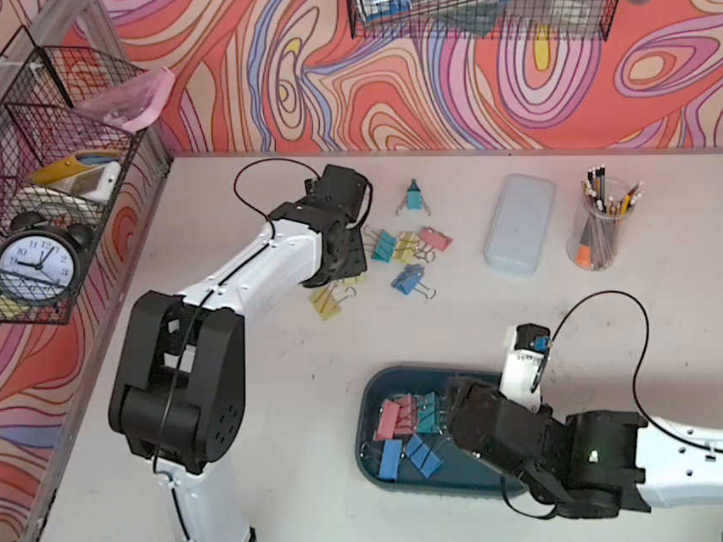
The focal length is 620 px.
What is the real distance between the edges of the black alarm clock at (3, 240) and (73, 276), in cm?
7.9
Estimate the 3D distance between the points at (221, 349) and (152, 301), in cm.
7.7
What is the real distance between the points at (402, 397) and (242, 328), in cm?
43.8
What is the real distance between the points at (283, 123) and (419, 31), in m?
0.333
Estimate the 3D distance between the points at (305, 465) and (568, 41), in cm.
80.6
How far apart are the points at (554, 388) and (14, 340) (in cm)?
75.3
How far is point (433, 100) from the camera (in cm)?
117.5
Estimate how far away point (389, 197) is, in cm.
113.0
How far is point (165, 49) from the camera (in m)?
1.077
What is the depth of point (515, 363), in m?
0.690
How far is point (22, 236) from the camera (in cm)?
67.9
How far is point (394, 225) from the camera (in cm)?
110.4
